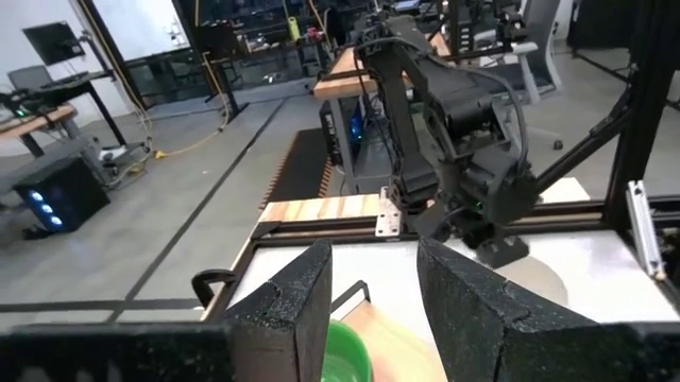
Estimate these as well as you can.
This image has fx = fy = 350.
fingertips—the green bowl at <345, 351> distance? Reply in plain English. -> The Euclidean distance from the gripper fingertips to the green bowl at <345, 351> is 24.8 cm.
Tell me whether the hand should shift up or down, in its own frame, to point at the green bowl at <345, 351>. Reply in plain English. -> To aim directly at the green bowl at <345, 351>, the end effector must shift, in its own frame, down.
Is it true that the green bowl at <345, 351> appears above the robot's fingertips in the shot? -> No.
